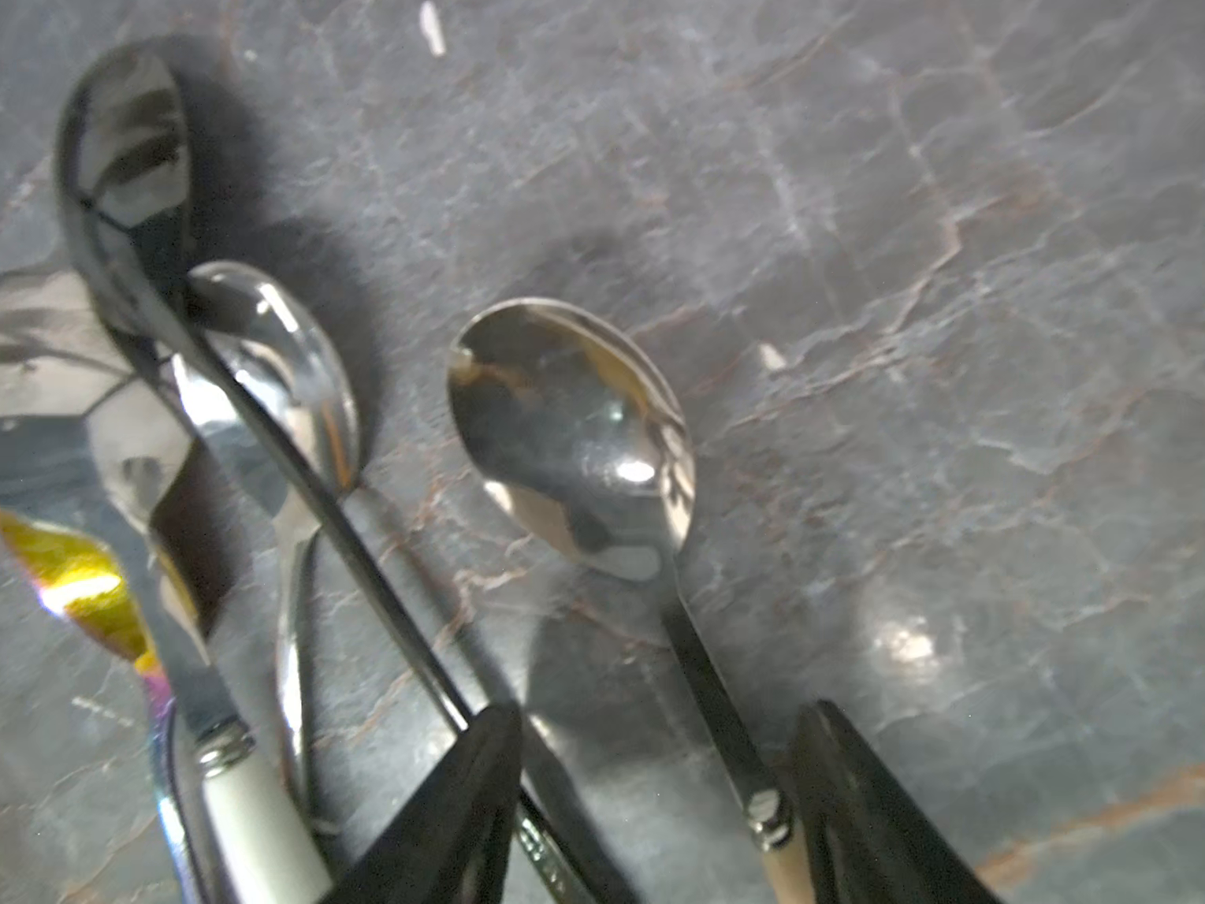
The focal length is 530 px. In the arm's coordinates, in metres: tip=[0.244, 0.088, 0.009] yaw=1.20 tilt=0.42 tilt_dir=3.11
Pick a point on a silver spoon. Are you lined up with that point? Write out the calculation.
Silver spoon: pixel (265, 334)
Going straight down, the gripper lands at: (664, 712)
Gap right in the image ~ -0.071 m
Gap up in the image ~ 0.066 m
Image right, in the arm's axes = (cos(yaw), sin(yaw)) = (cos(1.20), sin(1.20)) = (0.362, 0.932)
Image up, in the arm's axes = (-sin(yaw), cos(yaw)) = (-0.932, 0.362)
Move = gap right * image right + gap up * image up = -0.071 * (0.362, 0.932) + 0.066 * (-0.932, 0.362) = (-0.087, -0.042) m
Target = tip + move = (0.244, 0.088) + (-0.087, -0.042) = (0.157, 0.046) m
Length of the move = sqrt((-0.087)**2 + (-0.042)**2) = 0.097 m
Lined up (within 0.02 m)? 0.097 >= 0.02, so no
